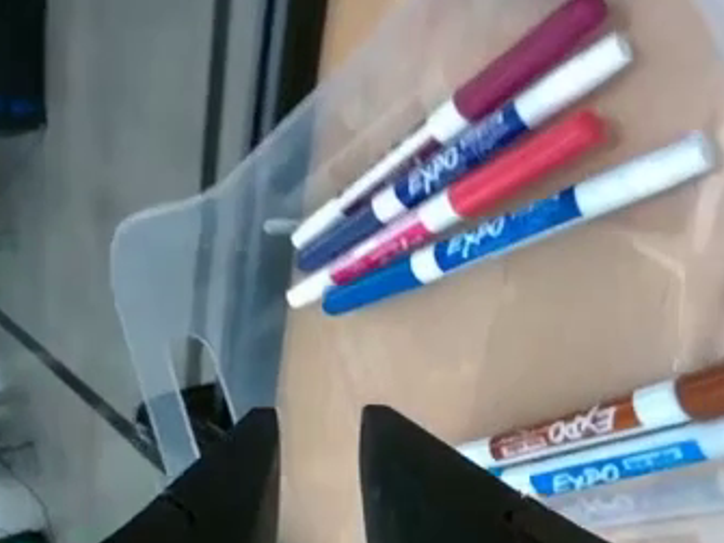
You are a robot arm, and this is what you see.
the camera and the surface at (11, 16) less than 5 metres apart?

yes

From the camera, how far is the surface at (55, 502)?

about 2.53 metres

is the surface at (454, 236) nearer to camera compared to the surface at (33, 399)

yes

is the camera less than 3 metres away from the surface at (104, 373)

yes

